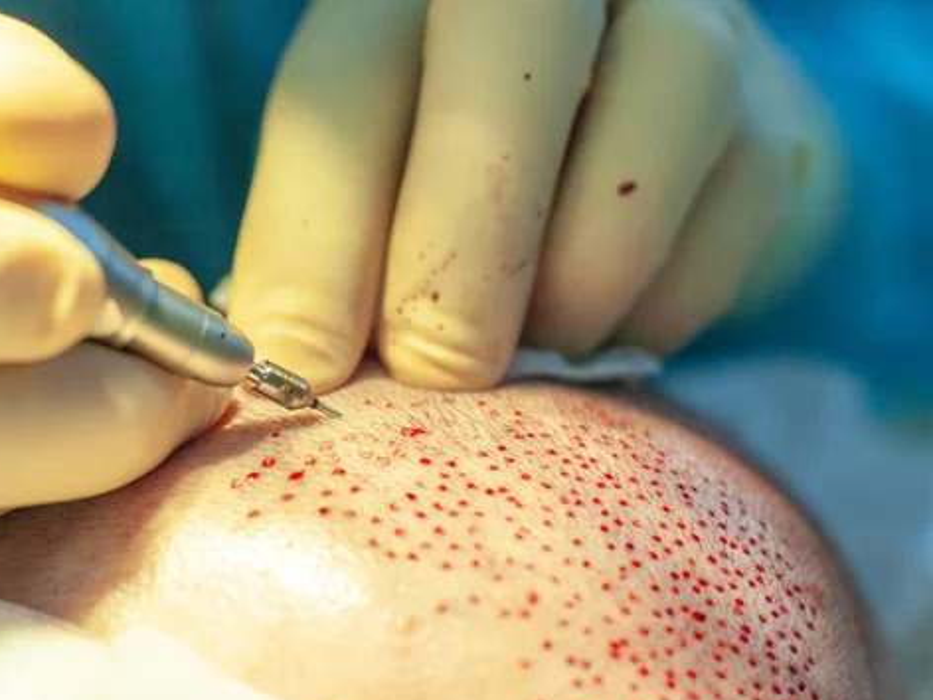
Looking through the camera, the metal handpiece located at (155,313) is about 24.9 cm away.
